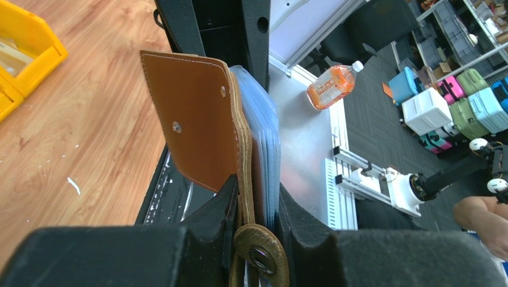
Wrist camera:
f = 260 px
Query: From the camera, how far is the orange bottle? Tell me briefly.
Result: 33.0 inches or so.
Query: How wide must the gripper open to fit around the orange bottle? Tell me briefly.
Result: It measures about 4.1 inches.
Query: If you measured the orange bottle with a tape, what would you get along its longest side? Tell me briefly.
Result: Roughly 7.9 inches at its longest.
